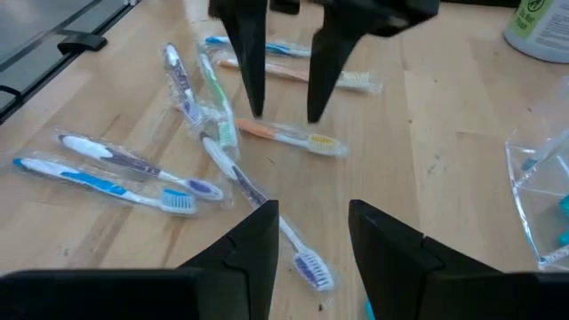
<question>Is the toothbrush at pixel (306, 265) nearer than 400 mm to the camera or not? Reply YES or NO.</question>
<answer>YES</answer>
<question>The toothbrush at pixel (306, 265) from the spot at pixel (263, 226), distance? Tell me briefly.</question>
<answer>Just about 127 mm.</answer>
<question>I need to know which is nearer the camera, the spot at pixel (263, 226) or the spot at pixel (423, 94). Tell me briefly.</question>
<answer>The spot at pixel (263, 226), by the look of it.</answer>
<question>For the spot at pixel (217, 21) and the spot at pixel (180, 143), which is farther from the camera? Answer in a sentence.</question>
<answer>That's the spot at pixel (217, 21).</answer>
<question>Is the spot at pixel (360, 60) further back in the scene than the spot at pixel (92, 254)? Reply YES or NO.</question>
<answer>YES</answer>
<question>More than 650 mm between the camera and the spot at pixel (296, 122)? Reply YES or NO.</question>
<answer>NO</answer>
